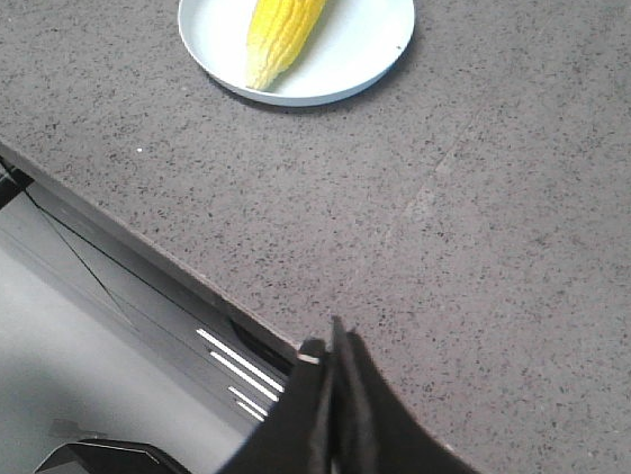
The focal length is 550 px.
Prompt: From this vantage point, how far off is the point at (350, 293)? Give it in millimeters.
Response: about 340 millimeters

Prompt: At what distance from the camera does the point at (323, 267) appear? Give it in millimeters.
Response: about 348 millimeters

Prompt: Which lies at the greater depth: the point at (452, 444) or the point at (366, 175)?
Response: the point at (366, 175)

Prompt: Which of the point at (281, 66) and the point at (537, 0) is at the front, depth-wise?
Response: the point at (281, 66)

Prompt: What's the camera's distance to the point at (470, 14)? Give it in millimeters.
Response: about 462 millimeters

